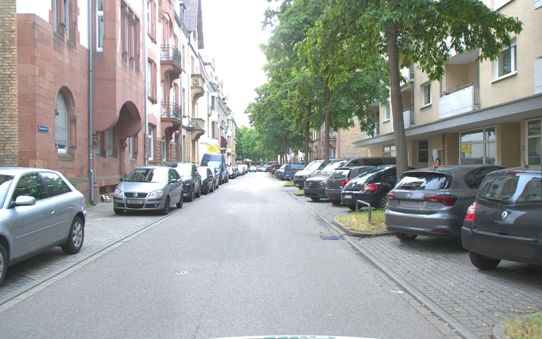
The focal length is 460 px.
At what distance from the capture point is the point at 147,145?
2586cm

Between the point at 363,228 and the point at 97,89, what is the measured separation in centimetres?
1164

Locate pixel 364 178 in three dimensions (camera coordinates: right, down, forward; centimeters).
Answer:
(292, 38, 1493)

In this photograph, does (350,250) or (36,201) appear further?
(350,250)

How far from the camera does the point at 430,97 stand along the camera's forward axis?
2651cm

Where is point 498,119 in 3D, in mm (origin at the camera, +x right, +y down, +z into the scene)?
(8479, -1730, 17320)

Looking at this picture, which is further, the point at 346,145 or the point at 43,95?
the point at 346,145

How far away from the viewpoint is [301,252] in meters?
8.28

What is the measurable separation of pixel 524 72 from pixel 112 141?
56.1 ft

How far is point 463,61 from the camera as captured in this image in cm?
2346

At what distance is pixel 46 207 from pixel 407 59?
496 inches

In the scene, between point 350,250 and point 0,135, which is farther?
point 0,135

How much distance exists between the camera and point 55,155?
1421 centimetres

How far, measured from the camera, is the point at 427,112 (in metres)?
26.7

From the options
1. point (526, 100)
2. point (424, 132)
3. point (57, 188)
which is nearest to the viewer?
point (57, 188)

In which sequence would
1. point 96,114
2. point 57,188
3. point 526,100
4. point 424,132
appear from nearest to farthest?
point 57,188 → point 526,100 → point 96,114 → point 424,132

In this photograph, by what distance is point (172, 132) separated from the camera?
32269 mm

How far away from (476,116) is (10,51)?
16.2m

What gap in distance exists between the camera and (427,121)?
26822mm

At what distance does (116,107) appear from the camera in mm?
17138

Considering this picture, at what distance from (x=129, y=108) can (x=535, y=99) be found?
15.6 meters

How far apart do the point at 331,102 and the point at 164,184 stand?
1320cm

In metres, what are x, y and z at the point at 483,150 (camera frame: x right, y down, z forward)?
(9.12, -0.67, 20.00)
